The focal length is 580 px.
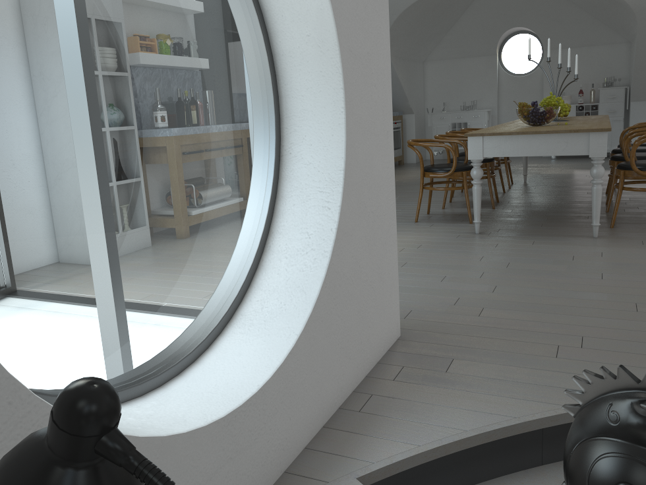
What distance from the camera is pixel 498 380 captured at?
219 centimetres

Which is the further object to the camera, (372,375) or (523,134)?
(523,134)

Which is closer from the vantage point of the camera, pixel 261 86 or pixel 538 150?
pixel 538 150

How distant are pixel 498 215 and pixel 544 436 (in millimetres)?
3660

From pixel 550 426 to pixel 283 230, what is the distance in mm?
1103

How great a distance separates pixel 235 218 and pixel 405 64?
26.4 m

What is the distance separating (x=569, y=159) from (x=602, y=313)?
793cm

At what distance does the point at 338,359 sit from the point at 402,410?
0.28 meters

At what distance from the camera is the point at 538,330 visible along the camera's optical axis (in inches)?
104

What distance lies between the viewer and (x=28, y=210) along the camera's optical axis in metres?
18.8

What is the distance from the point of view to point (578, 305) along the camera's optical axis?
2923 mm

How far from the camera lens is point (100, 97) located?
42999mm

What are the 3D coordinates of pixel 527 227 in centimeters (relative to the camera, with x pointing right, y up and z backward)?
(168, 12, -479)

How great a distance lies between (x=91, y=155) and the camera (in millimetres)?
17262

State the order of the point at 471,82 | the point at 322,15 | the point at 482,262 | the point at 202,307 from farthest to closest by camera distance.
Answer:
the point at 202,307 > the point at 471,82 > the point at 482,262 > the point at 322,15

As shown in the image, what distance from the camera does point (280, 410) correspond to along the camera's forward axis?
168 cm

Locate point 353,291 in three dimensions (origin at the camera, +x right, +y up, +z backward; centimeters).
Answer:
(11, -18, -214)

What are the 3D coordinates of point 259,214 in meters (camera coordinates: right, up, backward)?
(-1.92, 0.84, -17.69)

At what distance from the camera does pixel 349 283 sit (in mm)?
2106

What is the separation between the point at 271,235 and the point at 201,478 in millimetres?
923

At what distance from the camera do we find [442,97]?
11.2 m

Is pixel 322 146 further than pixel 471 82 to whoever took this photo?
No

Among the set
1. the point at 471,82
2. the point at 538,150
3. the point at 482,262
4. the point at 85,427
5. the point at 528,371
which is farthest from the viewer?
the point at 471,82
